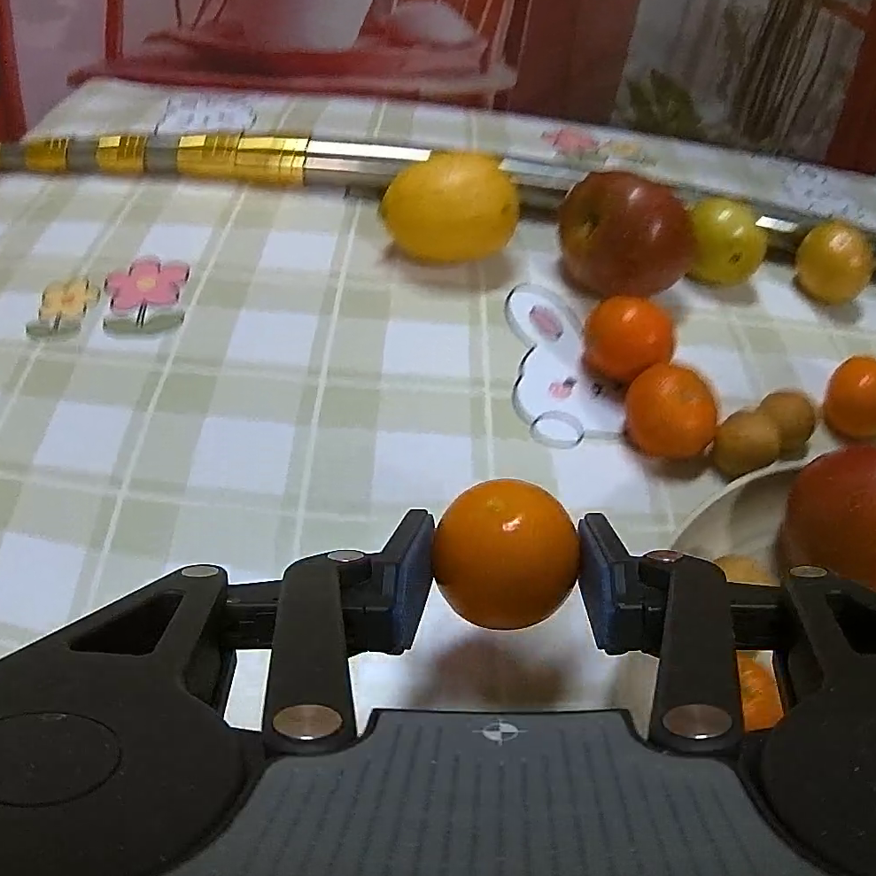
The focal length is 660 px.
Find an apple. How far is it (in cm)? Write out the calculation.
Location: (625, 232)
Edges: (559, 233), (693, 233)
Apparent span = 693 - 559 = 134 px
Real span ~ 6.3 cm
Distance from the camera = focal length * real span / apparent span = 660 * 6.3 / 134 = 31.0 cm
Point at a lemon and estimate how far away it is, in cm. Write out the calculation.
Location: (453, 208)
Edges: (380, 207), (518, 207)
Apparent span = 518 - 380 = 138 px
Real span ~ 6.3 cm
Distance from the camera = focal length * real span / apparent span = 660 * 6.3 / 138 = 30.1 cm
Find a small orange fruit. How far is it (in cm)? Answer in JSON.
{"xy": [861, 396], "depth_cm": 26.5}
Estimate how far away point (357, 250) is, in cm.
31.6
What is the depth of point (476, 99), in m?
0.65
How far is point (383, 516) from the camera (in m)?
0.21
